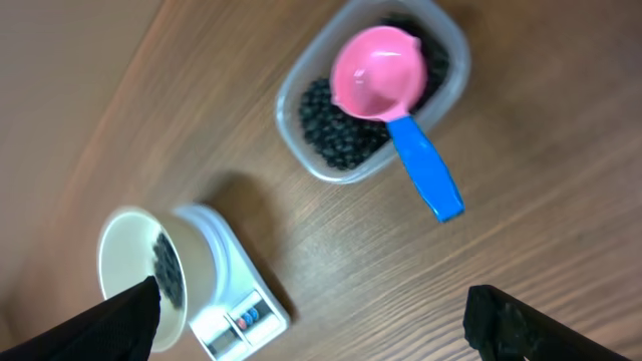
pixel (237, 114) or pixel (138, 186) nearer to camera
Pixel (237, 114)
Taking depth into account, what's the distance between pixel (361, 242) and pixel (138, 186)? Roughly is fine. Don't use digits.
Thirty-nine centimetres
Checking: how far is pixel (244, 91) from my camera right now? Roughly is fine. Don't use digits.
Forty-one centimetres
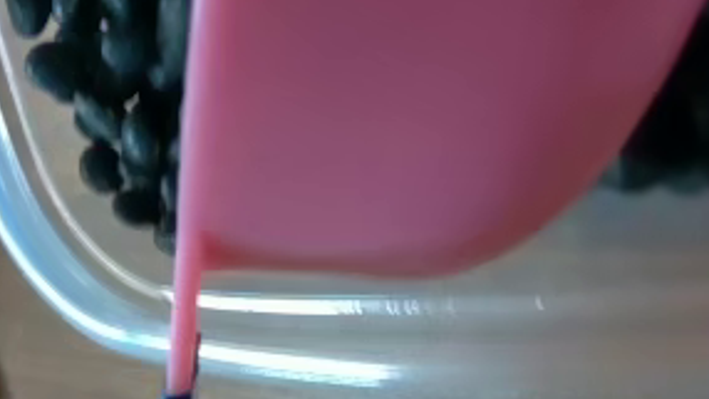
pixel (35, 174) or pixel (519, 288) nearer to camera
Pixel (35, 174)
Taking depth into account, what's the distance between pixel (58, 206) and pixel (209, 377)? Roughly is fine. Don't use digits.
Eleven centimetres
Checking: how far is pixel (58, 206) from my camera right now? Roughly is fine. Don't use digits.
Fourteen centimetres
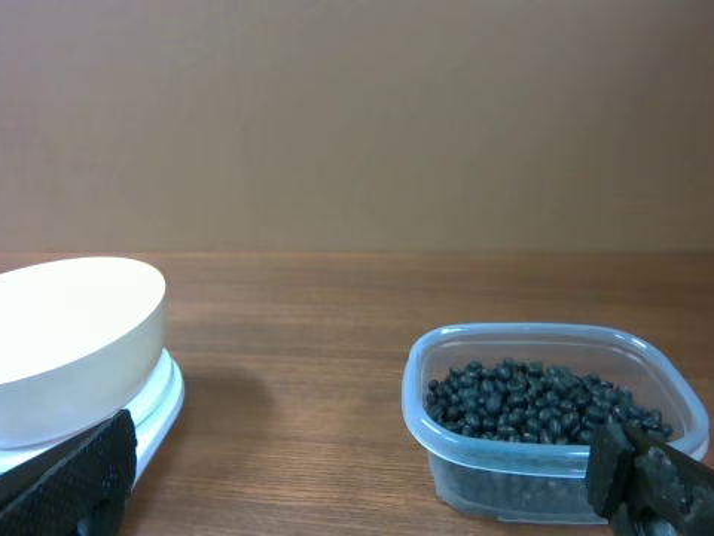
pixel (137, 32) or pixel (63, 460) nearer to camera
Pixel (63, 460)
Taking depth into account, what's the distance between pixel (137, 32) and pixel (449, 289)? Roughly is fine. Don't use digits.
Forty-six centimetres
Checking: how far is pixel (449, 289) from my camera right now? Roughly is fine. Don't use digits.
Fifty-three centimetres
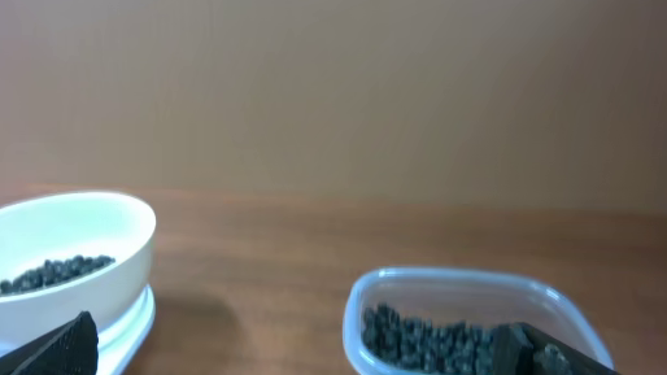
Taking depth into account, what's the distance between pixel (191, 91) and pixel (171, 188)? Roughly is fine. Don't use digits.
Sixteen centimetres
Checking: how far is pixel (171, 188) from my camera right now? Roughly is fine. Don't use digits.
Sixty-six centimetres
